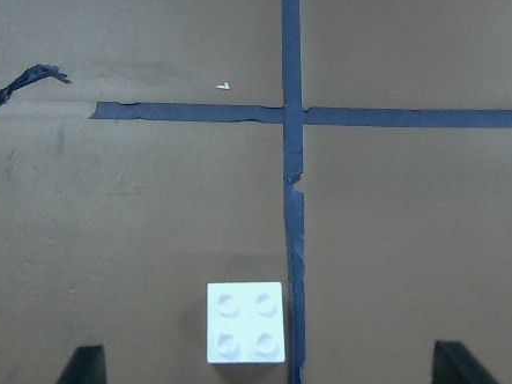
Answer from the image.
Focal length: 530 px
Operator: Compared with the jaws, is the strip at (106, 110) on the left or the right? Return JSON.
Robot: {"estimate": "left"}
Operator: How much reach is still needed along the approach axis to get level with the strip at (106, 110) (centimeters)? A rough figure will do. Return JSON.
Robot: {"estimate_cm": 13}
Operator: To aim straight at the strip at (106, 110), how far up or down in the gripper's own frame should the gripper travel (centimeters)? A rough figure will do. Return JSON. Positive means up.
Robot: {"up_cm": 7}
